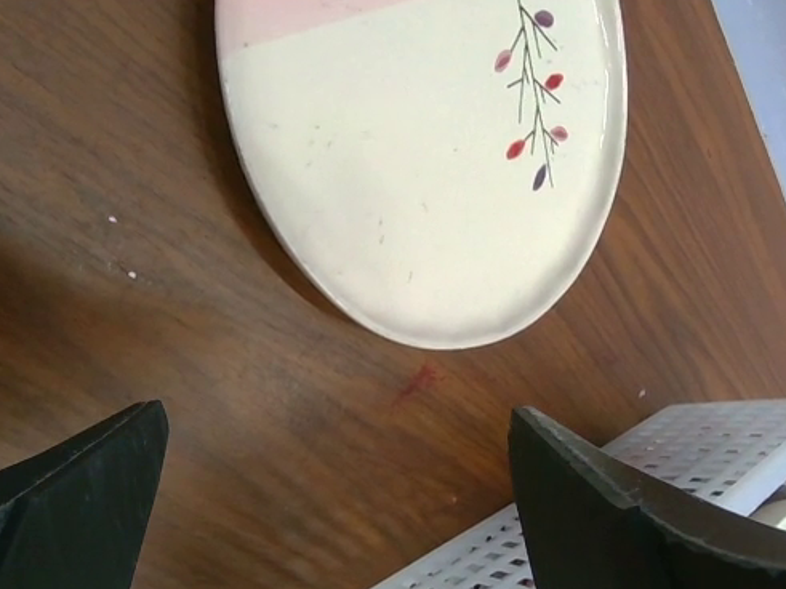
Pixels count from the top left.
fingertips to the cream plate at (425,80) along approach axis:
14.0 centimeters
